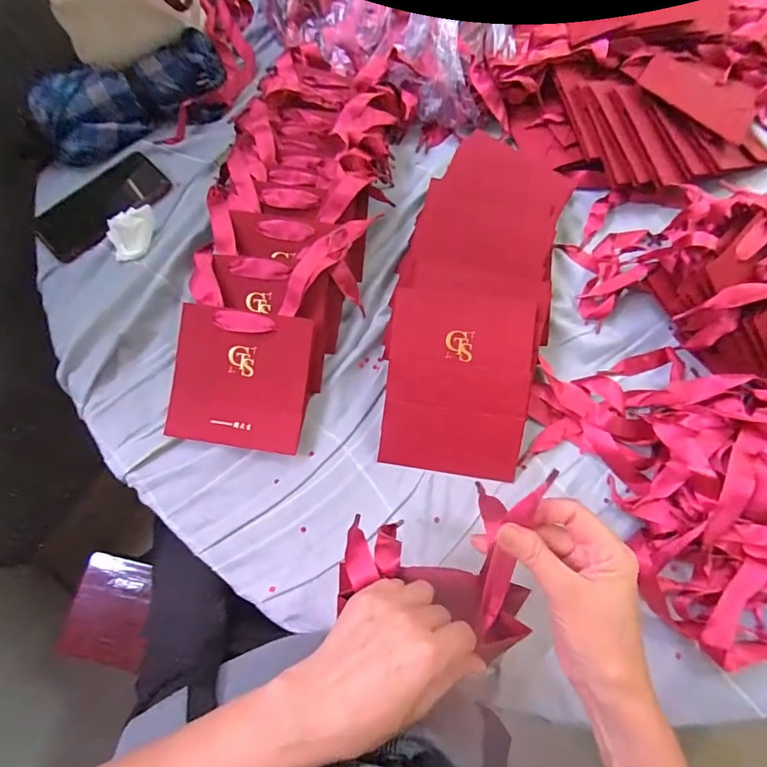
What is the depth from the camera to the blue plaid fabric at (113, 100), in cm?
55.0
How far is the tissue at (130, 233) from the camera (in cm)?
50.5
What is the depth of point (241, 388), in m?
0.434
